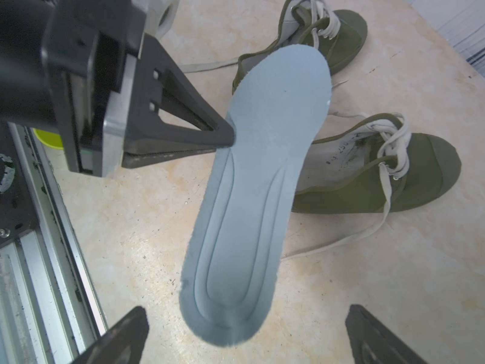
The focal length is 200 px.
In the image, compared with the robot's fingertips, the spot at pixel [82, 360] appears lower.
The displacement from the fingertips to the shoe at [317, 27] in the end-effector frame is 3.6 inches to the right, 5.9 inches up and 11.1 inches forward.
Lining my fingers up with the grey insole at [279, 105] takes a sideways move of 0.9 inches to the right.
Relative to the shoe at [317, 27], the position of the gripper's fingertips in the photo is lower.
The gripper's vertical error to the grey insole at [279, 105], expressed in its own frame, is 2.9 inches up.
